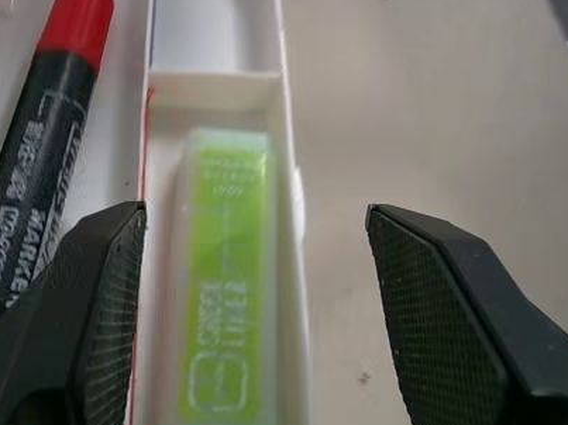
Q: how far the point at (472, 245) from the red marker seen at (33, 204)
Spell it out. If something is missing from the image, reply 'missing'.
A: Nine centimetres.
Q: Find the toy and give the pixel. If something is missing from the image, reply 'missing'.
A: missing
